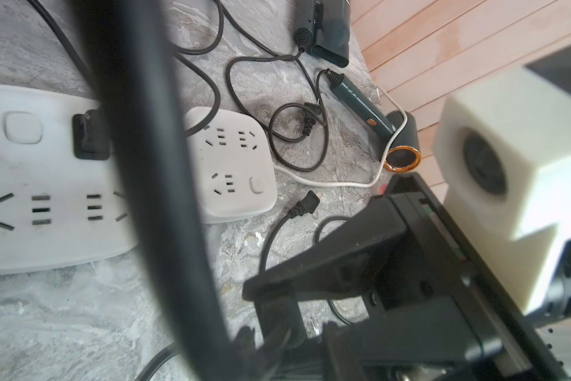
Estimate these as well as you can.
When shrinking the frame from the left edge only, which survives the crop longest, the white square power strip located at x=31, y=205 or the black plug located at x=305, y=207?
the black plug
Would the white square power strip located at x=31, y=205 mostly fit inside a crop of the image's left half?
yes
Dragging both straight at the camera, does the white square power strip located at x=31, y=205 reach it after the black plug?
no
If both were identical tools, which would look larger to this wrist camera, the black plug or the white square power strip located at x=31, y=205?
the white square power strip
